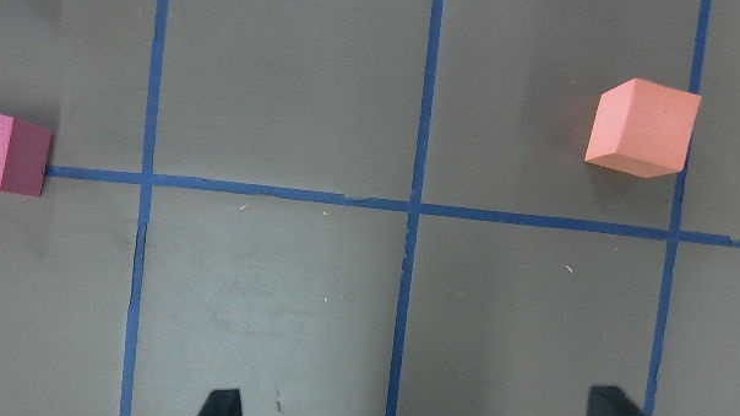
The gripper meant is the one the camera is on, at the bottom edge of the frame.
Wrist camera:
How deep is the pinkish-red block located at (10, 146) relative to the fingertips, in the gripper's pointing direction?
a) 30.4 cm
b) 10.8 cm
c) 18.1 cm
a) 30.4 cm
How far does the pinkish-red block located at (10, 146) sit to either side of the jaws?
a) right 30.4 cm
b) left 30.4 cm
b) left 30.4 cm
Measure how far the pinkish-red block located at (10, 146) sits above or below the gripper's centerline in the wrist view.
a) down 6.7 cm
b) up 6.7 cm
b) up 6.7 cm
